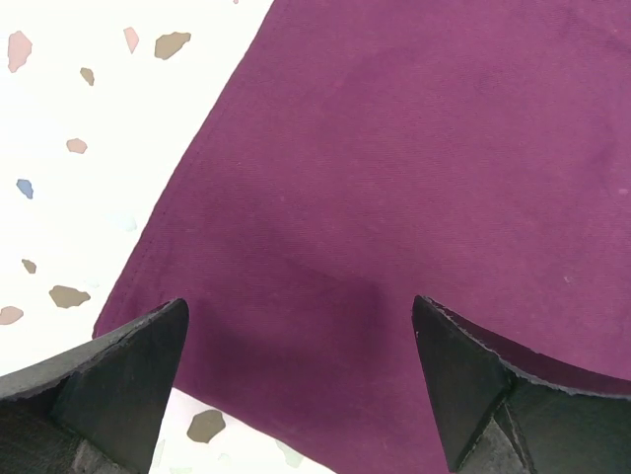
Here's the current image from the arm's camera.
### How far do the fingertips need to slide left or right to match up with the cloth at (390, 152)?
right 4.3 cm

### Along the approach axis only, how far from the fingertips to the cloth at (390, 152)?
7.9 cm

